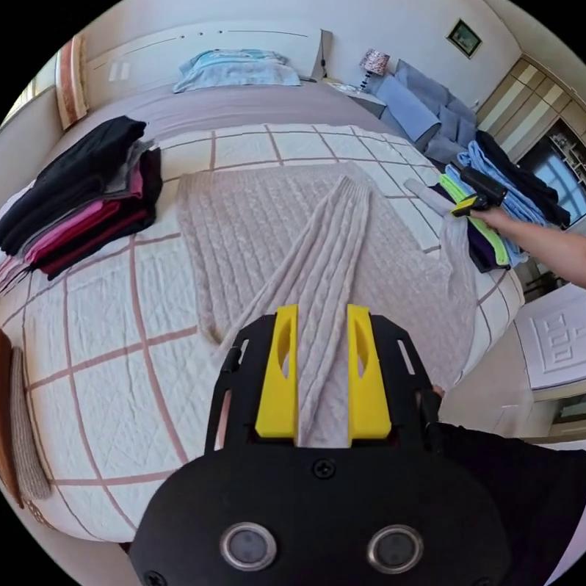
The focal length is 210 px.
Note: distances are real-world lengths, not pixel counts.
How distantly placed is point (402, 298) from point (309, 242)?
215 millimetres

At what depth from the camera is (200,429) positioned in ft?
0.77

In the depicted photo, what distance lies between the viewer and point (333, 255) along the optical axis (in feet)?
1.26

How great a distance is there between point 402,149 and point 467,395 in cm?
158.4

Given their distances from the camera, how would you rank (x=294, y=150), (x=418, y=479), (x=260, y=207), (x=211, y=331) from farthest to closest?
(x=294, y=150) > (x=260, y=207) > (x=211, y=331) > (x=418, y=479)

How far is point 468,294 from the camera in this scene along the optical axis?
423mm

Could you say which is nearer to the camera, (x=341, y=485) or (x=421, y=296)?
(x=341, y=485)

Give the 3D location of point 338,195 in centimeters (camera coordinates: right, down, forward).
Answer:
(10.6, -24.2, 47.1)

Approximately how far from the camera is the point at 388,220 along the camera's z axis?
0.47 meters

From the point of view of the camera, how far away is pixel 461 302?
0.41 metres

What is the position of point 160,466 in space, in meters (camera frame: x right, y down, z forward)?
(-0.203, 0.242, 0.196)

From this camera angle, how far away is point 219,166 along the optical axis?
1.540 ft

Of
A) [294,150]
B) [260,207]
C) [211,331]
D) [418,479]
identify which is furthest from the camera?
[294,150]

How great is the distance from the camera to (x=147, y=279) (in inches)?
12.48

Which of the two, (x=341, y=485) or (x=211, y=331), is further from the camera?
(x=211, y=331)

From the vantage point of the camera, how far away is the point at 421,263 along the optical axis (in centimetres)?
42.4

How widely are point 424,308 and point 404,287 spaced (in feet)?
0.21

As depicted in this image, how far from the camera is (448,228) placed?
1.689 feet

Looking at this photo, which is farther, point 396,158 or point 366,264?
point 396,158

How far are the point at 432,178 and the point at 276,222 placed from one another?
2.574 feet

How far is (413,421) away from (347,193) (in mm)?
534

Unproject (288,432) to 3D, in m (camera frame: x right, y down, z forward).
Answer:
(-0.003, 0.046, 0.058)

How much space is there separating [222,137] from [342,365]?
2.398 feet
